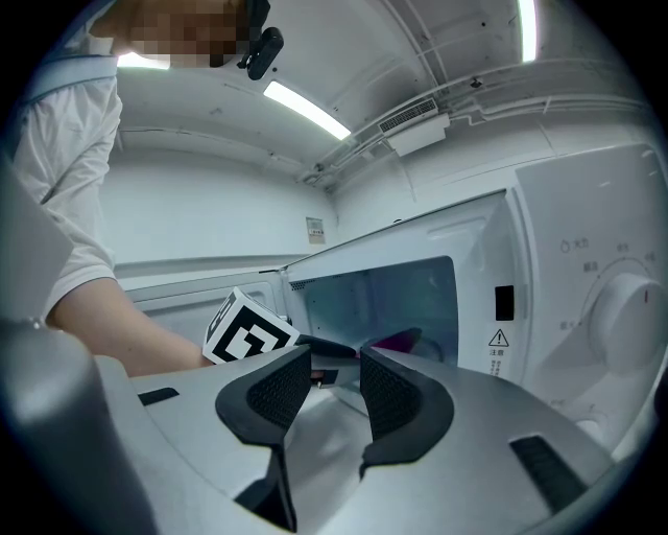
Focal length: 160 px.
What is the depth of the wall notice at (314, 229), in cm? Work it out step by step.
Real size ≈ 52.1 cm
Edge pixels: (313, 218), (317, 243)
Size in pixels = sqrt((317 - 313)^2 + (243 - 218)^2) = 25 px
Distance from the camera = focal length * real size / size in pixels = 160 * 52.1 / 25 = 333.4 cm
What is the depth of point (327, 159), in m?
2.587
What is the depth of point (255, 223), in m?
2.238
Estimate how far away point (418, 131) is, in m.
1.710
